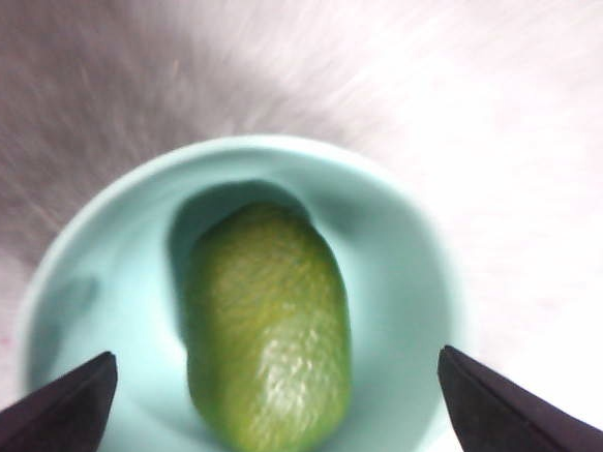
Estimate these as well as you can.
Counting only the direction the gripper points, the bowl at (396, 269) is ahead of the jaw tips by 5.5 cm.
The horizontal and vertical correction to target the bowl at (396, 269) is 4.2 cm to the right and 0.3 cm up.
